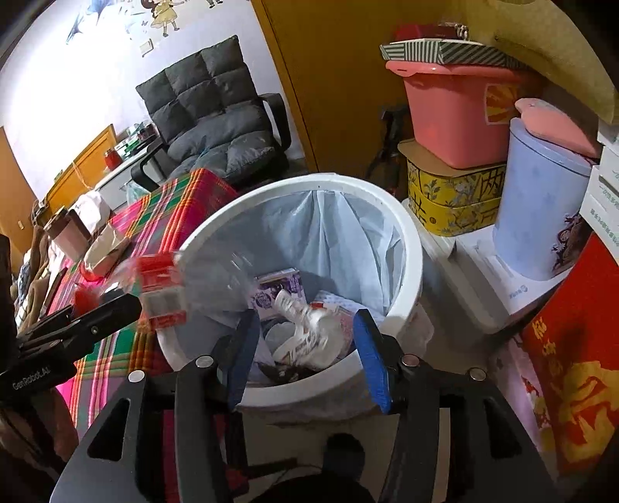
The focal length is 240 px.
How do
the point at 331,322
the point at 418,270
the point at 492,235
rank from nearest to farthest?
the point at 418,270 < the point at 331,322 < the point at 492,235

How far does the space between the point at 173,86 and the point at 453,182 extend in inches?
35.76

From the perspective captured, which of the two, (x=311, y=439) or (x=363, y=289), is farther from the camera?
(x=311, y=439)

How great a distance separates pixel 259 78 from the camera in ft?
3.18

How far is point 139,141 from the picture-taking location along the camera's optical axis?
838 millimetres

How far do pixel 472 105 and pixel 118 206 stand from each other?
4.403 feet

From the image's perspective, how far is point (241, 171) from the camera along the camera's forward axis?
56.4cm

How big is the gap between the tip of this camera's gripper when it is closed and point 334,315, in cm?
10.4

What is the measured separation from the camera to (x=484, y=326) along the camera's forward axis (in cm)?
32.8

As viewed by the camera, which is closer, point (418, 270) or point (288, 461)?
point (418, 270)

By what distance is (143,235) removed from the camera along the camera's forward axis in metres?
0.33

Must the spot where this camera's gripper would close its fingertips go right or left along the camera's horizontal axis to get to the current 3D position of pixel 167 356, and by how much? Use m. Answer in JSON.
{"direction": "left", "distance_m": 0.105}

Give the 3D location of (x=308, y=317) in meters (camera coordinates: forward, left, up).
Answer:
(0.224, -0.005, -0.059)

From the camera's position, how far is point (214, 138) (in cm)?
73.0

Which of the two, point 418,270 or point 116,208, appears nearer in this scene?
point 418,270

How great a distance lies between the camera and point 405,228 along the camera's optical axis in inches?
6.65

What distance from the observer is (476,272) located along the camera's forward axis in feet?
1.19

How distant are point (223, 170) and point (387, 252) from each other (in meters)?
0.50

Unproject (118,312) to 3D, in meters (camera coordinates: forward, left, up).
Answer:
(0.111, 0.114, -0.034)

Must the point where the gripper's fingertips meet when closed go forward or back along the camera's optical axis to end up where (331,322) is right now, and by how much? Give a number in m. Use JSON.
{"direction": "forward", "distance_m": 0.093}

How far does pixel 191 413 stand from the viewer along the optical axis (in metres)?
0.05

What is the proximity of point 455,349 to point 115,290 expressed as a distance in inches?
22.02

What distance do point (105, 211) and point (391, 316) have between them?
130.7 cm

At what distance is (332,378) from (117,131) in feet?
5.52

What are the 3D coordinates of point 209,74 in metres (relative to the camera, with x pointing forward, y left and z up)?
(0.601, 0.327, 0.634)

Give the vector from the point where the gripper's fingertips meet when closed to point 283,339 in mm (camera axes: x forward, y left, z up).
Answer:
(122, 23, -56)

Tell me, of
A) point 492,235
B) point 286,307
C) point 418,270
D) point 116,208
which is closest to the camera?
point 418,270
